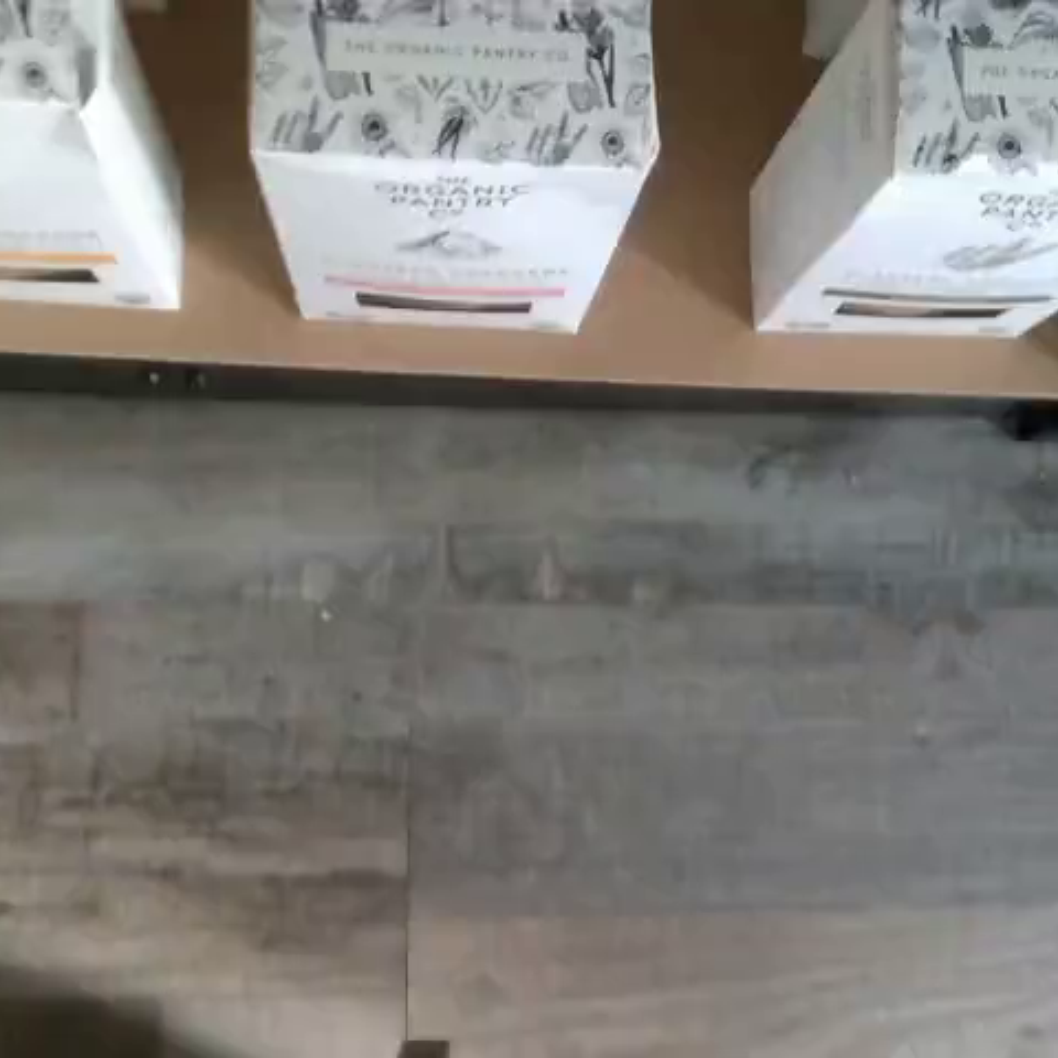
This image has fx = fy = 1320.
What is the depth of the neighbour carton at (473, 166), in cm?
39.7
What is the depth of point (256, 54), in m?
0.39
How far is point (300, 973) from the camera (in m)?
0.60
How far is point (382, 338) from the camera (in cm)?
57.2
